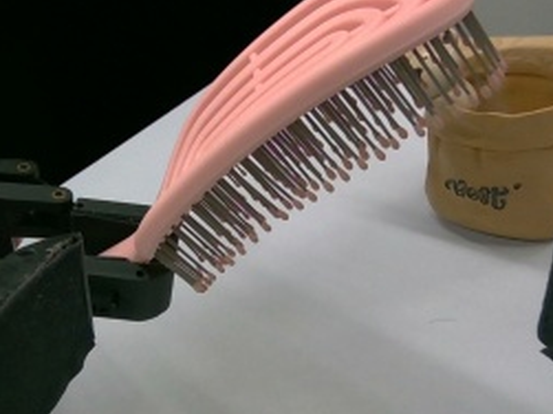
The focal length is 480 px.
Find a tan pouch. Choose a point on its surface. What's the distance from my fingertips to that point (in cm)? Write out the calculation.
Where the fingertips would meet: pixel (308, 247), depth ≈ 11.2 cm
Tan pouch: pixel (512, 155), depth ≈ 21.5 cm
Ahead = object depth - fingertip depth = 21.5 - 11.2 = 10.3 cm
Right of the fingertips ≈ 10.0 cm
Down from the fingertips ≈ -3.6 cm
Distance = √(ahead² + right² + down²) = √(10.3² + 10.0² + (-3.6)²) = 14.8 cm
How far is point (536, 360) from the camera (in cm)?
19.8
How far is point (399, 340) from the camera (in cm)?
22.8
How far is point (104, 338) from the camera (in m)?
0.30
